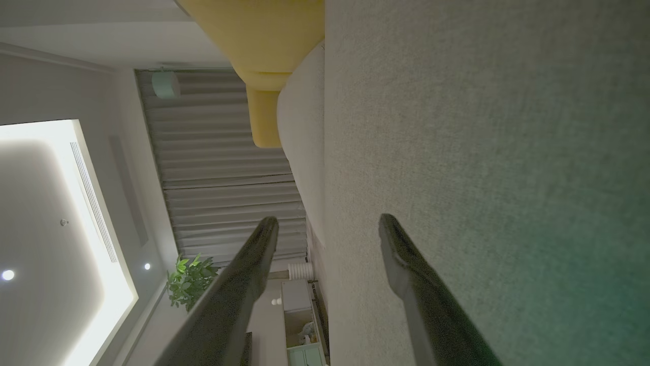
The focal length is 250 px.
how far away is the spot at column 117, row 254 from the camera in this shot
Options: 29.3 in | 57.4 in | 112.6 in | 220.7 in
112.6 in
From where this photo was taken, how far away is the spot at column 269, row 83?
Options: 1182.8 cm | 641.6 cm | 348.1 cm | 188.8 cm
188.8 cm
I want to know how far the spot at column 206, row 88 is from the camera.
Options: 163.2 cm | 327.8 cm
327.8 cm
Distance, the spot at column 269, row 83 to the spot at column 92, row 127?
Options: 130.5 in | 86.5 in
86.5 in
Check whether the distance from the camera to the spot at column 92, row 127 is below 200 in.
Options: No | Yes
Yes
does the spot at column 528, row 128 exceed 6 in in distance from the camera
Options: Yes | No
No
